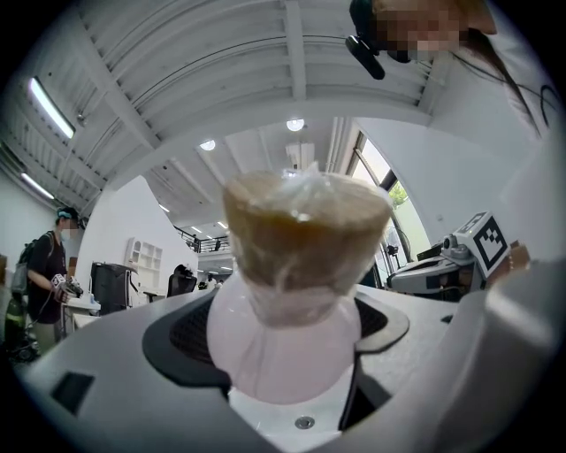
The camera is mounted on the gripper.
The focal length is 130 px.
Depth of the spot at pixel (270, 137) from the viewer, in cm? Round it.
476 cm.
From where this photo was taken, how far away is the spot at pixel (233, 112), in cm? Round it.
111 cm.
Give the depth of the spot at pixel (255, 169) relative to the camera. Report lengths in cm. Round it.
635 cm.
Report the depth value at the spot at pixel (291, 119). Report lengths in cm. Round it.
120 cm.
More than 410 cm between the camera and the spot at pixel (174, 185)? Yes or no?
Yes.
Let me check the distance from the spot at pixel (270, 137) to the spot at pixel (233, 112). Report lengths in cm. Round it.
431 cm.
